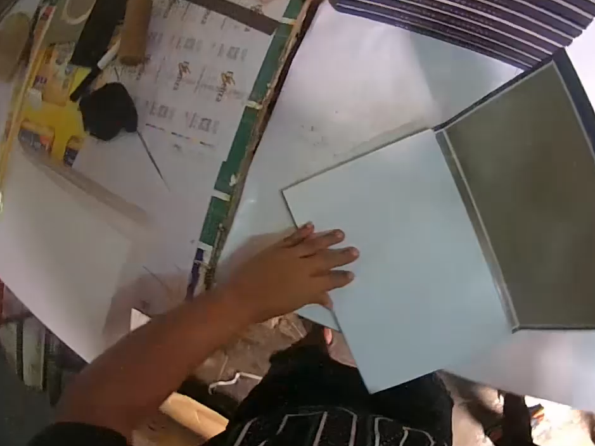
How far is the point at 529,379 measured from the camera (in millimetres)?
445

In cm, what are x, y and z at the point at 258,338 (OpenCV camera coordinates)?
(-14.2, 39.9, 131.9)

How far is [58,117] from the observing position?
1.861 ft

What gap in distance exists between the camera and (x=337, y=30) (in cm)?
50.2

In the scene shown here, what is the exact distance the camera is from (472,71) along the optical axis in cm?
46.0

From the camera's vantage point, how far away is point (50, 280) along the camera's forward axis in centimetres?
47.3

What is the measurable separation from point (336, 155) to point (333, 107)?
6.7 centimetres

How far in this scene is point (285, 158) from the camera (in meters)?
0.514

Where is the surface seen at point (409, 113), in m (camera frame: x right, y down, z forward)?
(0.143, -0.142, 0.478)

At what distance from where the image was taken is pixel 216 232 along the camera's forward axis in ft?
1.670

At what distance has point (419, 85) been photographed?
47.5cm

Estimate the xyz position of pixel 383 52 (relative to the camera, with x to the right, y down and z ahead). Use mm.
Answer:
(112, -234, 489)

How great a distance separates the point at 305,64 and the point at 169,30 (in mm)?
217

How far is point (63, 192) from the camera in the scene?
1.629ft
